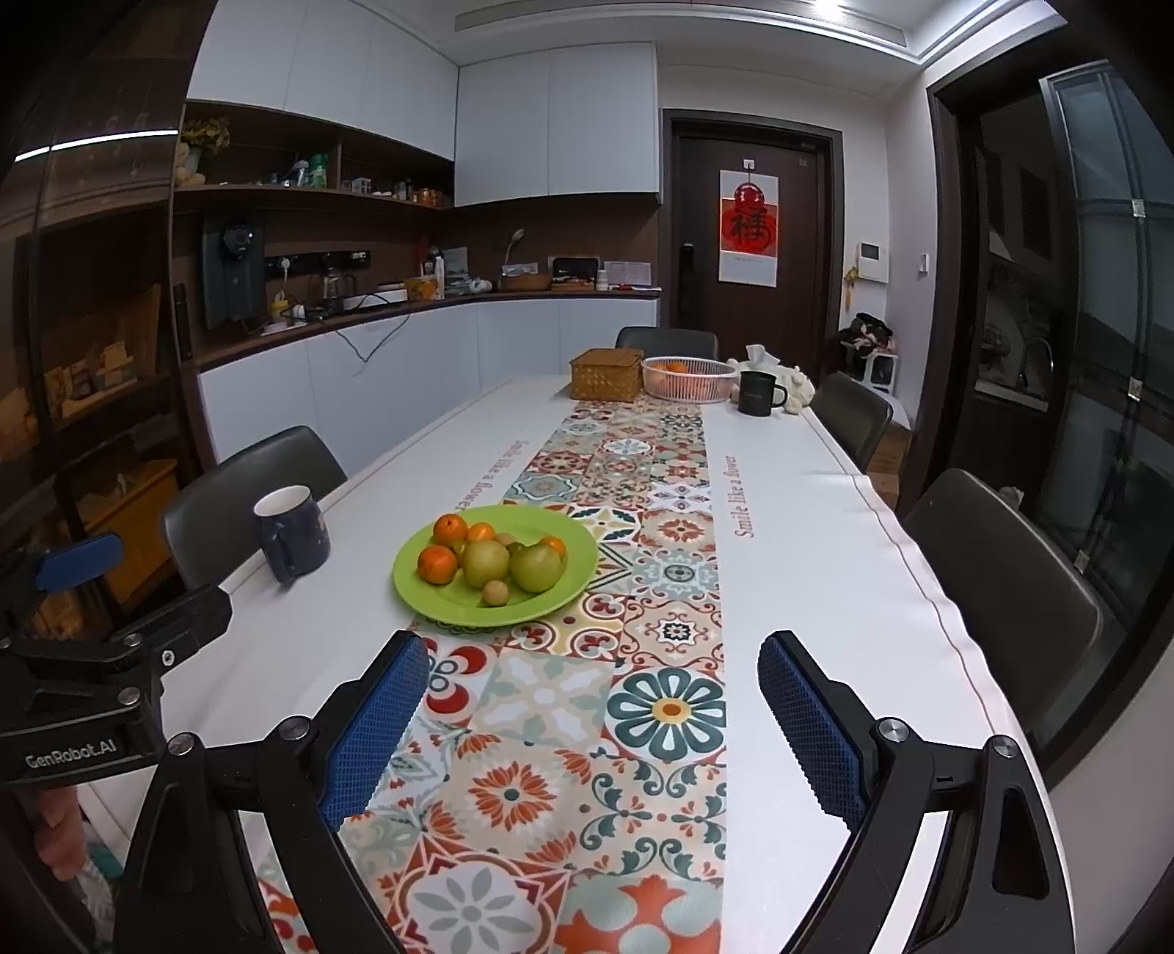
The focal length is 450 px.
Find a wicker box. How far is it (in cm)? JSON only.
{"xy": [601, 372], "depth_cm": 106.4}
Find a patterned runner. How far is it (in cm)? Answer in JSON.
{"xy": [548, 806], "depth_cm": 24.8}
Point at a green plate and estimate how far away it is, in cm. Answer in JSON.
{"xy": [454, 604], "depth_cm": 41.8}
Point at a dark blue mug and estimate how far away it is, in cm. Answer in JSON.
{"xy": [295, 541], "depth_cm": 43.7}
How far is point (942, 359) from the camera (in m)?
1.45
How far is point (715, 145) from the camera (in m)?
1.86
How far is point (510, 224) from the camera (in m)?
2.10
